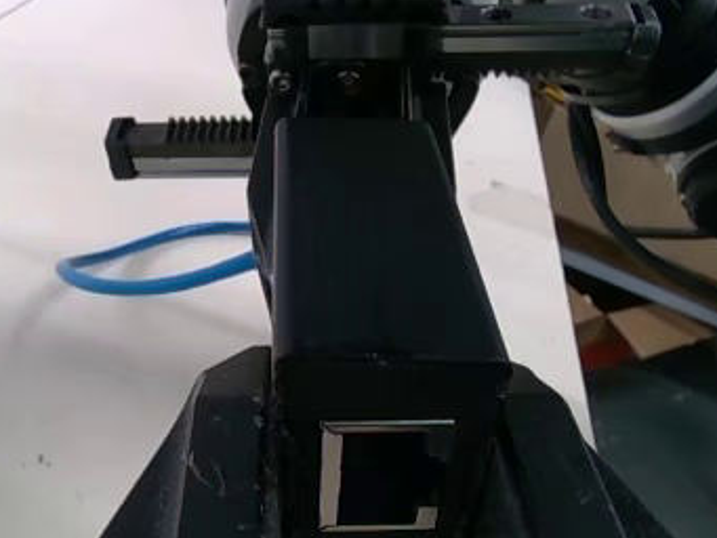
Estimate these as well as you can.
Tell me the distance from the camera to pixel [32, 217].

Its depth is about 0.351m.

Where along the depth axis is pixel [156, 457], counting from the camera?

I'd say 0.073m.

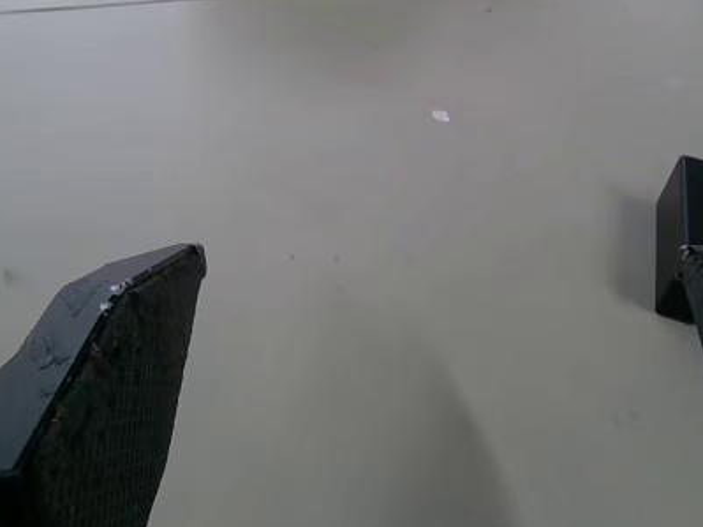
Tell me the distance from the camera to pixel [626, 249].

Its depth is about 0.167m.

Where along the depth axis is pixel [518, 376], counting from the camera?

I'd say 0.137m.

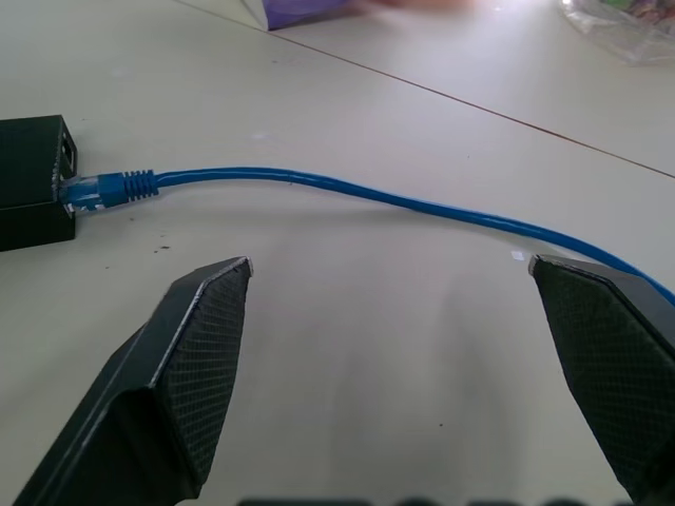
Tell me the distance from the camera to pixel [399, 237].

Its depth is about 0.150m.

Where along the depth axis is pixel [639, 21], counting from the camera?

I'd say 0.299m.

